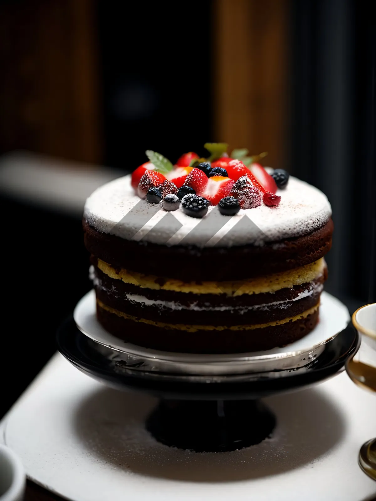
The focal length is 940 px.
The estimated distance from the round cake near (207, 256) to the point at (68, 346) is 142mm.
Measured from the camera, the sliced strawberry near (265, 193) is 706mm away.
The distance from the camera to the chocolate cake layer near (209, 256) is 655mm.
From the chocolate cake layer near (209, 256) to the silver rimmed plate near (217, 362) it is 76mm.
The camera sees the round cake near (207, 256) at a depth of 655mm.
Going straight from the sliced strawberry near (265, 193) to the point at (257, 261) covers 67mm.
The estimated depth of the silver rimmed plate near (217, 362) from the camera is 665mm.
